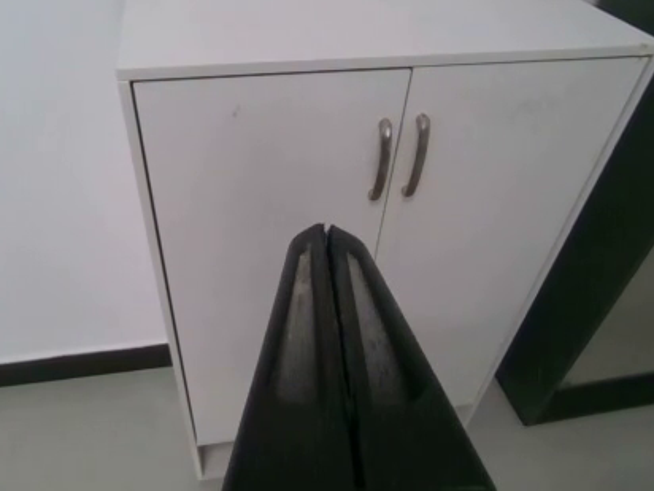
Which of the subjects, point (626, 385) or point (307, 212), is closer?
point (307, 212)

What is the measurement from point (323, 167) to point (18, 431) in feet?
2.986

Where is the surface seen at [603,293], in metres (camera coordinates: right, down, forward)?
(0.445, 0.078, 0.877)

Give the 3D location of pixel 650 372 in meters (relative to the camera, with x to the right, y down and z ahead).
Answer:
(0.665, 0.264, 1.123)

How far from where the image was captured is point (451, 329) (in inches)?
31.87

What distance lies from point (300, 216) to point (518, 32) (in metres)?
0.288

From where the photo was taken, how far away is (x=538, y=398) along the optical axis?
3.494 feet

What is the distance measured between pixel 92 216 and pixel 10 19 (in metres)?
0.321

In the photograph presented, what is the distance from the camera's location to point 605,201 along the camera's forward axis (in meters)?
0.860

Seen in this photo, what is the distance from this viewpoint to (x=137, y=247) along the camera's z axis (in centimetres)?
92.3

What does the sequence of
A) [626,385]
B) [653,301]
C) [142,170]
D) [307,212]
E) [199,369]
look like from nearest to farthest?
[142,170]
[307,212]
[199,369]
[653,301]
[626,385]

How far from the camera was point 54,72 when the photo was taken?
2.282 ft

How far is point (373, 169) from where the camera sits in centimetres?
56.1

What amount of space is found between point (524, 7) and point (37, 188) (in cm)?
72.9

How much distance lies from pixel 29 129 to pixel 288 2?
1.445 ft

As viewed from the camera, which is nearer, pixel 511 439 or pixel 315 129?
pixel 315 129

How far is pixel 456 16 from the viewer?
567 millimetres

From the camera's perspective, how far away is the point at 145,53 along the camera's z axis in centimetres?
43.8

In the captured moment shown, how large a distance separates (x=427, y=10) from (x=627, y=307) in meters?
0.614

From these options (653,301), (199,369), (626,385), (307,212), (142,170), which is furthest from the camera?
(626,385)

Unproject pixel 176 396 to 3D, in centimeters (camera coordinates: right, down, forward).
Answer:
(-32.6, 32.7, 110.0)

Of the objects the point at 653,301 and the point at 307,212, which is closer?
the point at 307,212

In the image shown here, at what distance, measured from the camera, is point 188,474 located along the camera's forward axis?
0.991 m
